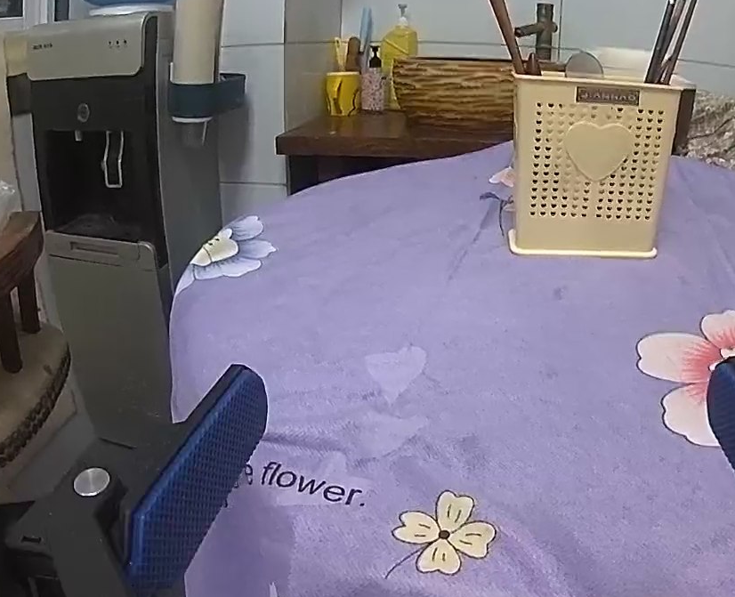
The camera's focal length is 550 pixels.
### I want to know how far the purple flowered cloth at <531, 414> is from the camera. (Unit: mm)
270 mm

### I want to know how far the surface at <694, 179> is from the camera. (Unit: mm)
642 mm

### Of the surface at <318, 133> and the surface at <333, 305>, which sits deeper in the scene?
the surface at <318, 133>

### Say how far the cream perforated plastic holder at <586, 175> is from the surface at <333, 305>. (Unit: mm)
230 mm

### need distance the surface at <299, 116> to the purple flowered cloth at <531, 414>
(Unit: mm)
1025 mm

